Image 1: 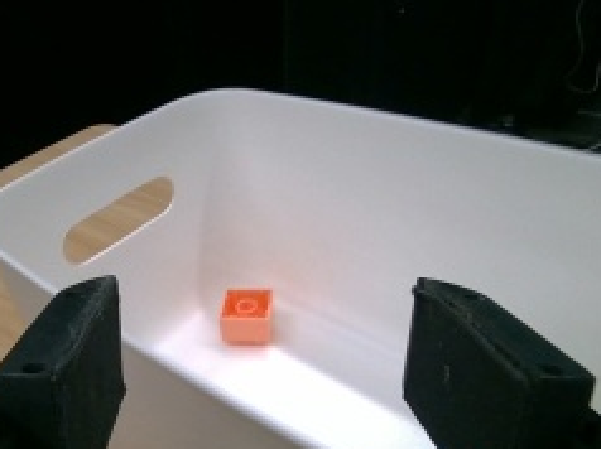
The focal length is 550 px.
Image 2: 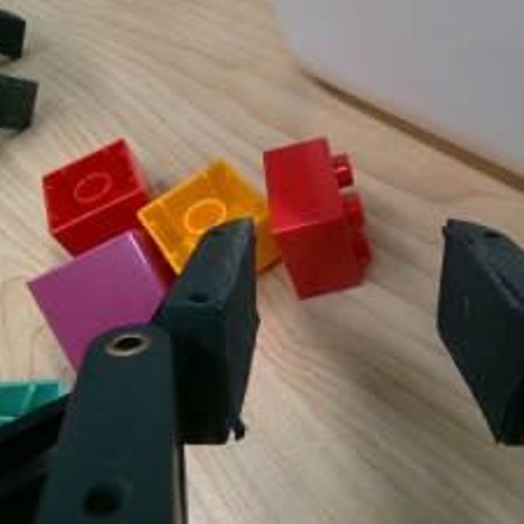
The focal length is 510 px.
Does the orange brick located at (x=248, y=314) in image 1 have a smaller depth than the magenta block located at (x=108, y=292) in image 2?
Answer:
nope
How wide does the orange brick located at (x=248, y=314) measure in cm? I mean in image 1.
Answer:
3.2 centimeters
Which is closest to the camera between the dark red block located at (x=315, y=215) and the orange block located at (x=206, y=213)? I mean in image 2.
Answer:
the dark red block
